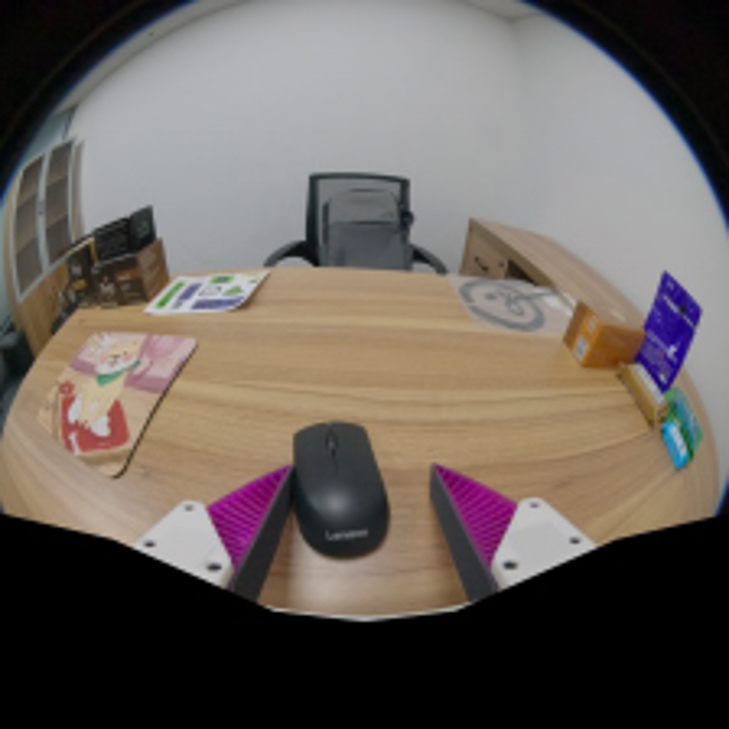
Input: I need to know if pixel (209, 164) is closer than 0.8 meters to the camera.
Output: no
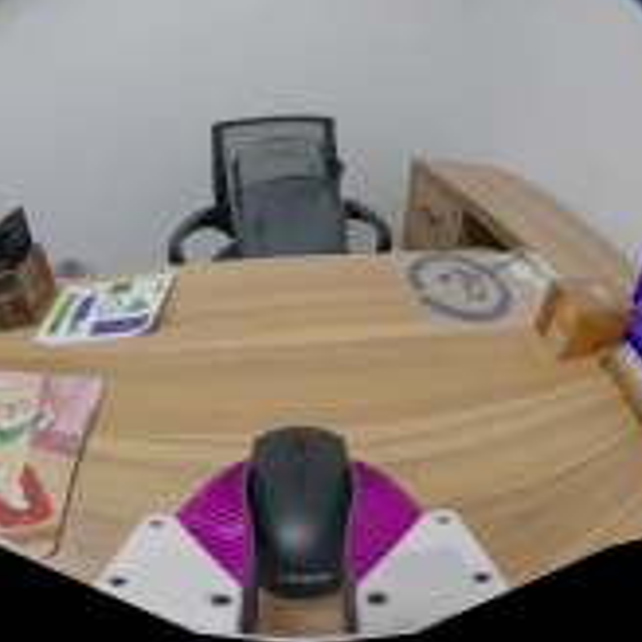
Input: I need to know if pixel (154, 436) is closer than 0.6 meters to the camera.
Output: yes
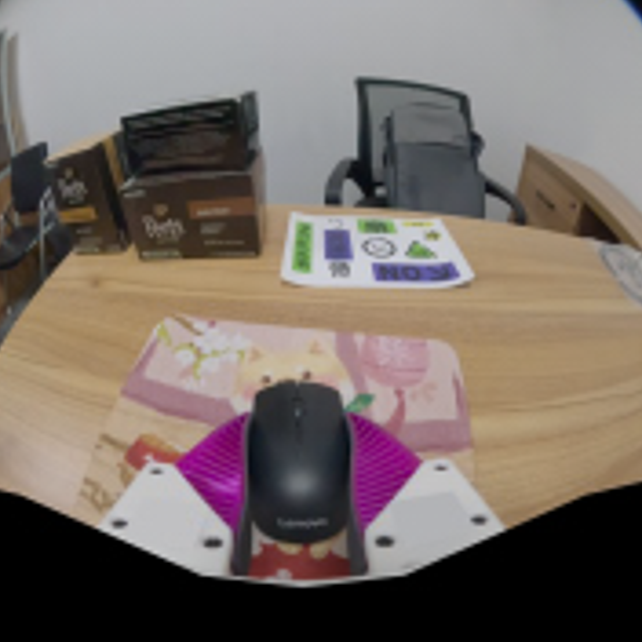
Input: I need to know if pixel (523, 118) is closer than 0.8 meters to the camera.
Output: no
